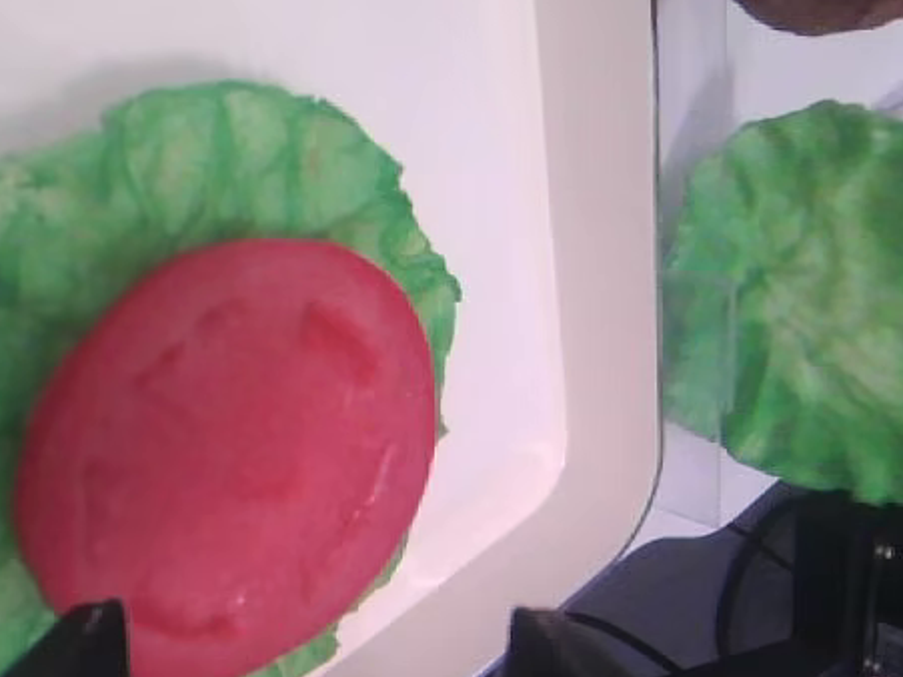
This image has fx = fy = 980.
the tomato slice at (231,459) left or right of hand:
left
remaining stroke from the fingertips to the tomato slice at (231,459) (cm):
5
